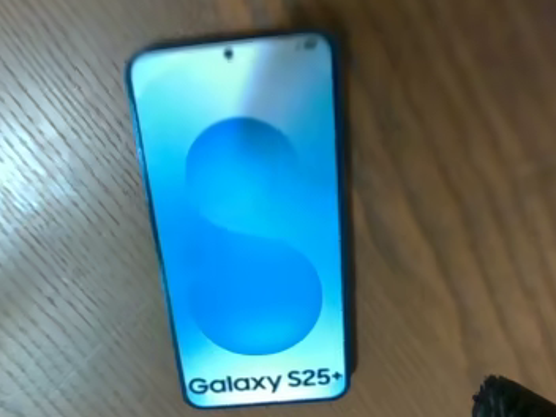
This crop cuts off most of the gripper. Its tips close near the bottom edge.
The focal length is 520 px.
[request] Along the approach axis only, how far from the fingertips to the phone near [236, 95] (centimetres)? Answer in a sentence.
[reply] The axial distance from the jaws to the phone near [236, 95] is 11.4 cm.
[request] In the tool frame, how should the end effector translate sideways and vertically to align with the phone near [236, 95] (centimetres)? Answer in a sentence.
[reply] The alignment correction needed for the phone near [236, 95] in the end effector's frame is 0.2 cm to the right and 3.2 cm up.
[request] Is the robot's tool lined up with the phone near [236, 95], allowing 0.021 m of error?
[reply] No
